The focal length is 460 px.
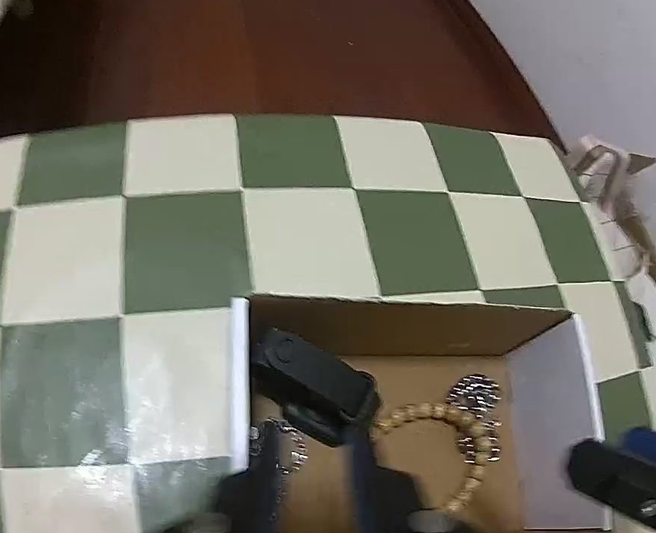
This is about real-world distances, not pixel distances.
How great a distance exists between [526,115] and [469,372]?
1.096m

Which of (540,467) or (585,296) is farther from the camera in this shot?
(585,296)

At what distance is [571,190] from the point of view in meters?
0.376

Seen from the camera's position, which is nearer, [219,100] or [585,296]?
[585,296]

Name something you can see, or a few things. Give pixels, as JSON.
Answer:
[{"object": "thin silver chain", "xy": [297, 449]}]

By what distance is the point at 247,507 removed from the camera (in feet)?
0.268

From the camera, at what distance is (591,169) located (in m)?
0.650

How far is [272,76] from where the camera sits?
3.217 ft

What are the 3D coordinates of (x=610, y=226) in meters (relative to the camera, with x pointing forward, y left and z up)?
(0.759, -0.539, 0.088)

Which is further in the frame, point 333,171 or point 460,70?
point 460,70

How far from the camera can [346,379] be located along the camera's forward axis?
0.191m

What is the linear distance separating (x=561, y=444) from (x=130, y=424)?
22.6 centimetres

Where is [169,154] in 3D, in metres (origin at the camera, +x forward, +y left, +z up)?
(0.280, 0.101, 0.074)

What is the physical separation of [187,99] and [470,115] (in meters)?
0.695

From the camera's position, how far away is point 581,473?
0.384ft

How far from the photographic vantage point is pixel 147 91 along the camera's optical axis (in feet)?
2.873

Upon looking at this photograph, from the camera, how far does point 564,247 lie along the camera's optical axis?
1.107ft

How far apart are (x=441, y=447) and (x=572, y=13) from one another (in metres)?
1.141
